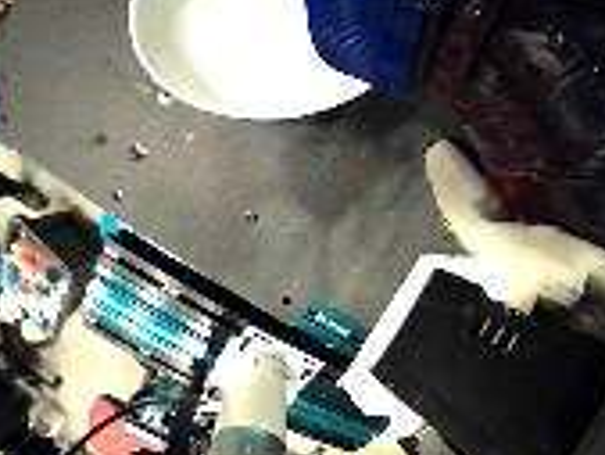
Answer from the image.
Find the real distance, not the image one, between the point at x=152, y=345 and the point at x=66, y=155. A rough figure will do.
Roughly 32 centimeters.
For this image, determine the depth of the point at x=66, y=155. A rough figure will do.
Roughly 25 centimeters.
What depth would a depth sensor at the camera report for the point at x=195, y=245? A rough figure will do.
Roughly 27 centimeters.
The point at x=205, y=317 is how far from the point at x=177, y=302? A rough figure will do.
Roughly 5 centimeters.
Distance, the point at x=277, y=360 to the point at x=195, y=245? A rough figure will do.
Roughly 23 centimeters.
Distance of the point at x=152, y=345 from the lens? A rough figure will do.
Roughly 41 centimeters.
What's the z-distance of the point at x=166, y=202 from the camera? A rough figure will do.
Roughly 26 centimeters.
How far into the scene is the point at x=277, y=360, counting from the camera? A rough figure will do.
Roughly 39 centimeters.
